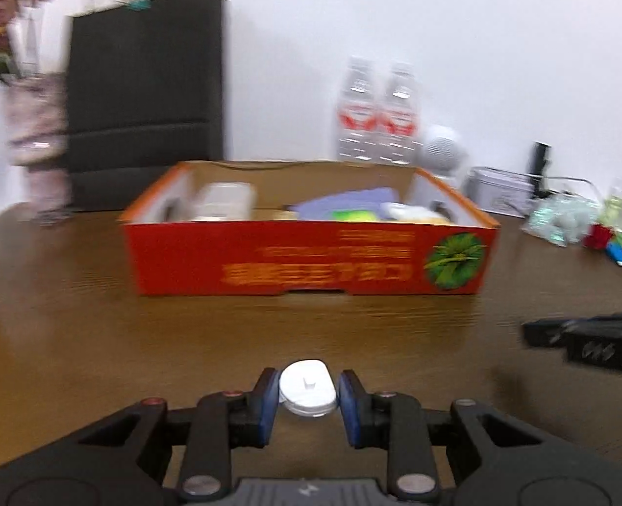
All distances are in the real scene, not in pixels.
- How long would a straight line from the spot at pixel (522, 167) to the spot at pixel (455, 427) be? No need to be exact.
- 691 millimetres
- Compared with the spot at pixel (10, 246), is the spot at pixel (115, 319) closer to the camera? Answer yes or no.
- yes
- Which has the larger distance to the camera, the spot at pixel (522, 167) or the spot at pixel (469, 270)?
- the spot at pixel (522, 167)
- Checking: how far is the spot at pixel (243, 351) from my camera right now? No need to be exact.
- 248 millimetres
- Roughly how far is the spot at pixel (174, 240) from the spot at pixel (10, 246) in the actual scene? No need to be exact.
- 344 millimetres
